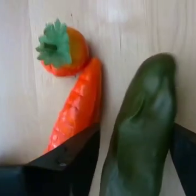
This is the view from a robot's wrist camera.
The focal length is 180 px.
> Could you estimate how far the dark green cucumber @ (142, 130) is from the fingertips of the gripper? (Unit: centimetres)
Roughly 1.4 cm.
